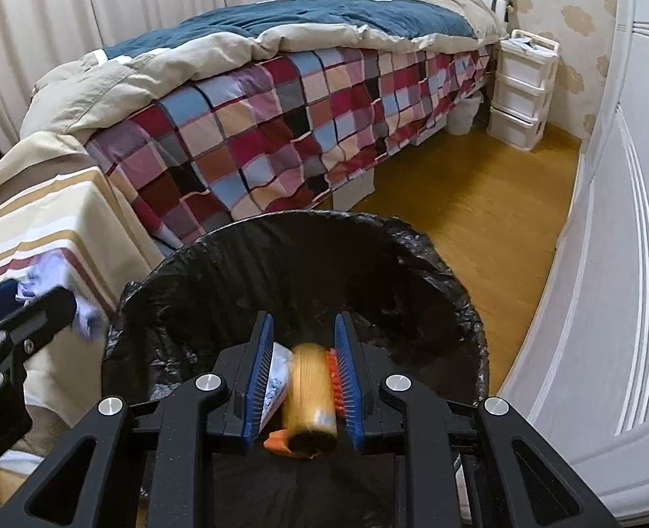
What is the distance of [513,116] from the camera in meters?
1.277

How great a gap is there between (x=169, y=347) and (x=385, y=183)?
1.120 meters

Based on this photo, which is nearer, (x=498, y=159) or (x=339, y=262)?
(x=339, y=262)

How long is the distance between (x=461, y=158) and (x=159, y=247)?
1302mm

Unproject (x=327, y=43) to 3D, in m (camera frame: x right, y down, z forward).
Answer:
(0.012, -0.442, 0.544)

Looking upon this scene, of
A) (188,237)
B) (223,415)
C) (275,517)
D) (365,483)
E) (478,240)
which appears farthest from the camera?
(478,240)

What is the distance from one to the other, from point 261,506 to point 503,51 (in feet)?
5.625

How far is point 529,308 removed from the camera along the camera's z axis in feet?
2.705

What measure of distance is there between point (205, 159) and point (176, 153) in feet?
0.186

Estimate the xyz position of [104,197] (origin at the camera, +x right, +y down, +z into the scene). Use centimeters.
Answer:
(-21.3, -6.1, 25.7)

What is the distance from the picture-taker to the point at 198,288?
278mm

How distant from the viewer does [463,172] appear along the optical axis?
1.252 metres

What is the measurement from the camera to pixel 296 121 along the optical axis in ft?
1.975

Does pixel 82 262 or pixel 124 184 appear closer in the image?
pixel 82 262

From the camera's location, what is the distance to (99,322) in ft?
0.643

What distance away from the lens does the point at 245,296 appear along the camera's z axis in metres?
0.302

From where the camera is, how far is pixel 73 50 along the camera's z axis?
1.126 meters
